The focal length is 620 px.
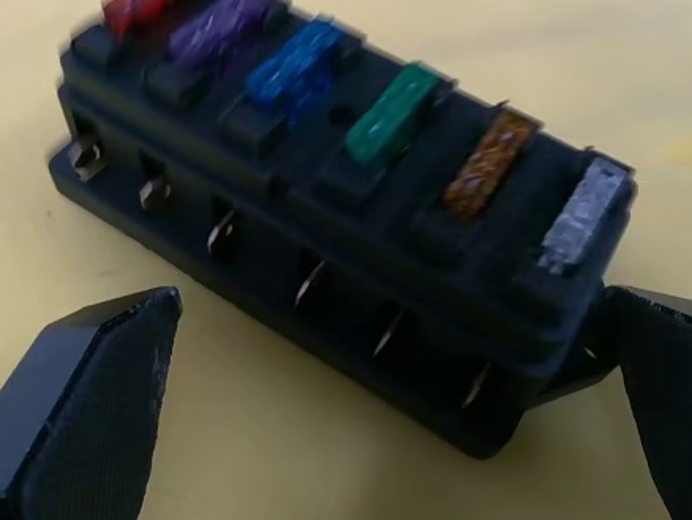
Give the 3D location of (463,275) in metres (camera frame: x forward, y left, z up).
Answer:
(0.089, -0.017, -0.002)

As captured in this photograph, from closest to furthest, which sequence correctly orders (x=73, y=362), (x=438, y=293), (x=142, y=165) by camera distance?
(x=73, y=362) → (x=438, y=293) → (x=142, y=165)

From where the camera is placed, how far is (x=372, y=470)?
0.10 m

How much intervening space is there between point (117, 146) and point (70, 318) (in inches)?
1.84

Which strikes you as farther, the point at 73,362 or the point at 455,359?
the point at 455,359

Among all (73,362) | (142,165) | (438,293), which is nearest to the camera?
(73,362)

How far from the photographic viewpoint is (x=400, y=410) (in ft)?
0.35

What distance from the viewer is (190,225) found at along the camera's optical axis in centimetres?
12.0

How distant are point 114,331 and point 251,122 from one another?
0.04m

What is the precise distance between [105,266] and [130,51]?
0.04 metres

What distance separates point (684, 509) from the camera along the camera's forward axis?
0.256 ft

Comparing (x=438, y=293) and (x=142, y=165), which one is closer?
(x=438, y=293)

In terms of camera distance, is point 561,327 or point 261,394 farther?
point 261,394

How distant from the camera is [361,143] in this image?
0.319ft

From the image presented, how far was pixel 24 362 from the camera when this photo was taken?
2.71 inches

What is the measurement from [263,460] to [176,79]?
0.213ft

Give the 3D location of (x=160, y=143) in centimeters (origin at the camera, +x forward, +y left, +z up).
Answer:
(10.8, 3.3, 2.1)

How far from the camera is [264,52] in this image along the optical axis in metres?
0.11

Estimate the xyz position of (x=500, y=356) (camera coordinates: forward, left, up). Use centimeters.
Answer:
(9.0, -2.2, -1.4)

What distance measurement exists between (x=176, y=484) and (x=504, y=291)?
0.193ft

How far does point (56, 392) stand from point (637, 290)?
8.7cm

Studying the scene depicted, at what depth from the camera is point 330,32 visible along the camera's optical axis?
11.0 cm

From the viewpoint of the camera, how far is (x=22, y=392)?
6.4 cm
